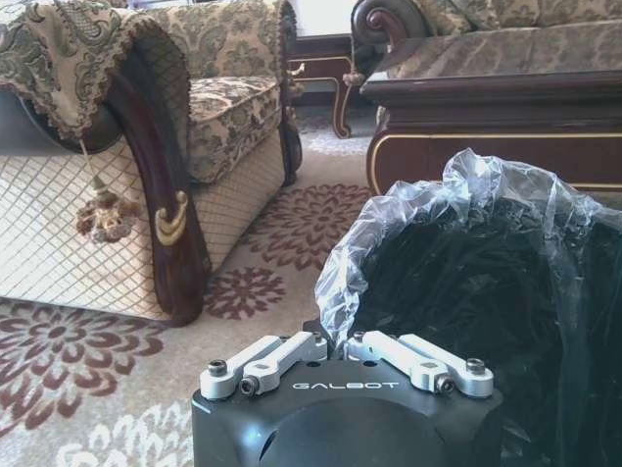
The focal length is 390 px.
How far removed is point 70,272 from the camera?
0.85 m

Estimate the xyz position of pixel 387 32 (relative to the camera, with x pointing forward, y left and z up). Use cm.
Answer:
(169.8, -33.6, 88.1)

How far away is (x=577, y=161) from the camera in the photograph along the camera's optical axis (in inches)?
26.70

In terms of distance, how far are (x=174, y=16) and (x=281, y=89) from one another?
0.47 meters

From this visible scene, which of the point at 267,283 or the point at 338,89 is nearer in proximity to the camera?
the point at 267,283

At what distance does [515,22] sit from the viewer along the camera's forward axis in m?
2.00

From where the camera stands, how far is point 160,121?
30.16 inches

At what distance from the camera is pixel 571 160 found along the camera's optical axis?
68.0cm

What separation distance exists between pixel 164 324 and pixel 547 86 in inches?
36.47

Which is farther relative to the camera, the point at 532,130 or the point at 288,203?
the point at 288,203

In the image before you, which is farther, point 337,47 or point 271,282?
point 337,47

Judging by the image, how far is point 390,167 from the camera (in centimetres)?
77.5

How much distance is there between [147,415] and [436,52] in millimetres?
1022

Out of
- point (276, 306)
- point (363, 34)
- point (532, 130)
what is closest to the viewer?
point (532, 130)

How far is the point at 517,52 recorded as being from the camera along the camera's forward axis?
2.683 feet

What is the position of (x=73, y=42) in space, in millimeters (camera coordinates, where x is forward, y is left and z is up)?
(545, 334, 269)

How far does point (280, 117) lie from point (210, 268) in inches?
23.23

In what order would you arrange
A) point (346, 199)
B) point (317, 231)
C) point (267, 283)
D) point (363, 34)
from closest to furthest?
point (267, 283) → point (317, 231) → point (346, 199) → point (363, 34)

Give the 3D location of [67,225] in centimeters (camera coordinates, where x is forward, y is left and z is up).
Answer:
(82.0, 52.0, 1.8)

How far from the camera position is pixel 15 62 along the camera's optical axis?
49.2cm

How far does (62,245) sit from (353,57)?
60.29 inches

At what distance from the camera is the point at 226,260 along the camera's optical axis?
46.01 inches

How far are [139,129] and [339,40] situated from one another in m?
1.41
